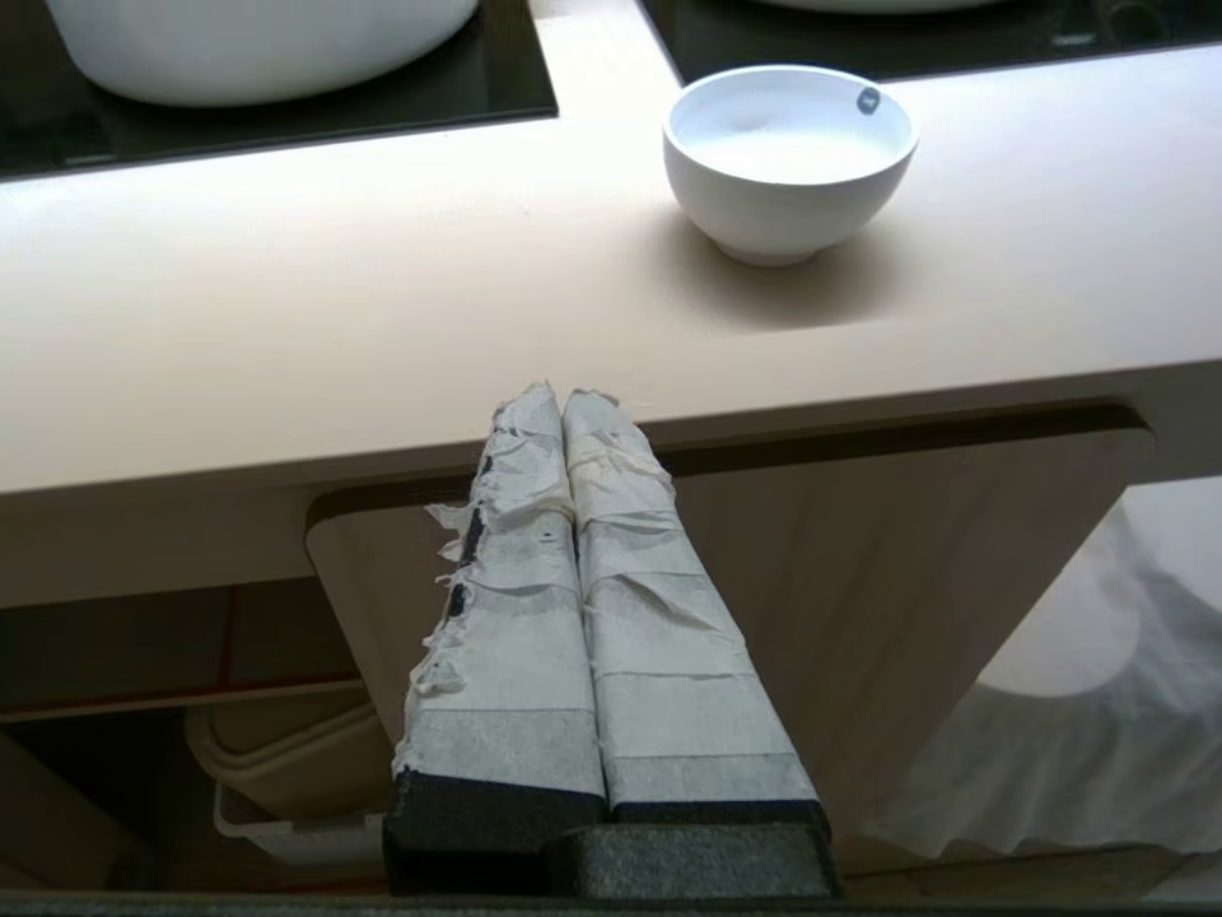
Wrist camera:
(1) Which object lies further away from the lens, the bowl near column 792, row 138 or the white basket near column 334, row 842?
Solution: white basket
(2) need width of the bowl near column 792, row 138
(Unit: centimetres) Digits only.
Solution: 10.1
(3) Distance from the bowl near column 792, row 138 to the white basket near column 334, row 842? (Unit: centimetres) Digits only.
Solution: 83.1
